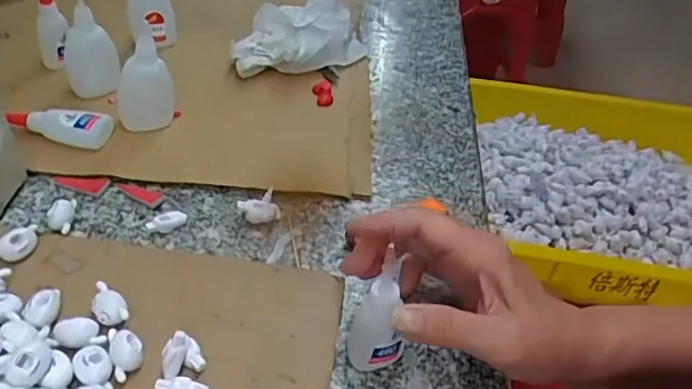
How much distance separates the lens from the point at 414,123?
0.536 meters

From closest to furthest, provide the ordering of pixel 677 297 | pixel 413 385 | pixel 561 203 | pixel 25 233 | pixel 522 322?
pixel 522 322 < pixel 413 385 < pixel 25 233 < pixel 677 297 < pixel 561 203

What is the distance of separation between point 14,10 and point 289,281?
18.04 inches

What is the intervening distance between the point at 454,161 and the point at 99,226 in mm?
295

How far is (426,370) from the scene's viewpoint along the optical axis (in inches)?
13.55

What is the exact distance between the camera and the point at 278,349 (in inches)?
13.42

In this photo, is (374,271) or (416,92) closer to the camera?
(374,271)

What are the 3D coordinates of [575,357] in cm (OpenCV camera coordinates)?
(12.4, 8.8, 31.0)

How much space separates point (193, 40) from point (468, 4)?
3.919 feet

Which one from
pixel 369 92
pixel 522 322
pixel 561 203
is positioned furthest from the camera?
pixel 561 203

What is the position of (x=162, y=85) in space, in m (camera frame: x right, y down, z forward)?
(-0.152, -0.090, 0.463)

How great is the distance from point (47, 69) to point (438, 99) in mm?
385

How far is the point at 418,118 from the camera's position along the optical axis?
1.775ft

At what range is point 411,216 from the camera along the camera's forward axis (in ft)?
1.061

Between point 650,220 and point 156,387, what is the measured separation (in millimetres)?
698

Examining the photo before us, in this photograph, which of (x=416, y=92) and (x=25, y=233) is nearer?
(x=25, y=233)

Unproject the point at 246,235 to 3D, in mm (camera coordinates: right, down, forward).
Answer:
(-73, 30, 412)

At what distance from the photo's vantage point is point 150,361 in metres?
0.321

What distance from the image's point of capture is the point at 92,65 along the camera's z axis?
0.497 meters

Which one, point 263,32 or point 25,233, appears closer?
point 25,233

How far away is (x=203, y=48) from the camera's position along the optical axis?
572mm

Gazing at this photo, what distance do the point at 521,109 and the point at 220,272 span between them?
0.751m

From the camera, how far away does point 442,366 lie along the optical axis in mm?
345
